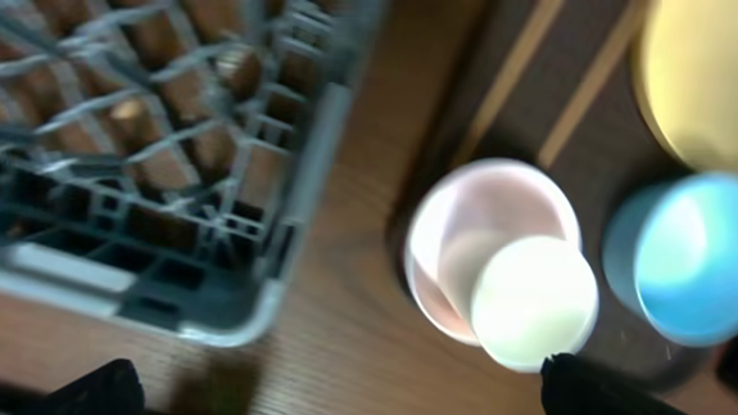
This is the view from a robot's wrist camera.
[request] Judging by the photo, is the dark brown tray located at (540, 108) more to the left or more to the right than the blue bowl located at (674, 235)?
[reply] left
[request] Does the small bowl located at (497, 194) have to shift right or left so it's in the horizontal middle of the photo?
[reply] left
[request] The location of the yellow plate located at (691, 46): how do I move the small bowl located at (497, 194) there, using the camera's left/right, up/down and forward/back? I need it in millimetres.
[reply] right: 156 mm, up: 113 mm and forward: 23 mm
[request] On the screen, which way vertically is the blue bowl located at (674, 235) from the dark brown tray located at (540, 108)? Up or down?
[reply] down
